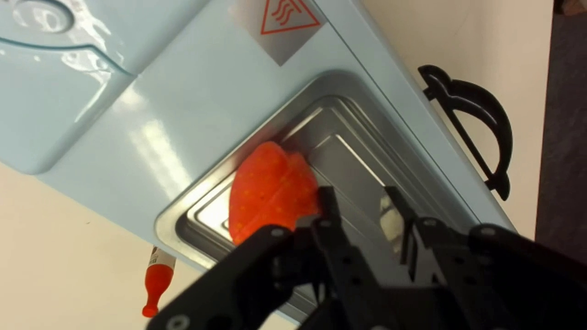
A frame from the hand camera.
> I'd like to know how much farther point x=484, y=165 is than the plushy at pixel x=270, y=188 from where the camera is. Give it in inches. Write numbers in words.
Three inches
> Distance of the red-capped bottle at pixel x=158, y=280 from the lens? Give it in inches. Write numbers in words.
Sixteen inches
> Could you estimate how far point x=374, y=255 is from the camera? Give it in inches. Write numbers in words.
Ten inches
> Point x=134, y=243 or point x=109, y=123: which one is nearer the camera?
Point x=109, y=123
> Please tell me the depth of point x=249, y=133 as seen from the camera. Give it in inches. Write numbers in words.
Seven inches
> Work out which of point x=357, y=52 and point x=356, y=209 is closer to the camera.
Point x=357, y=52
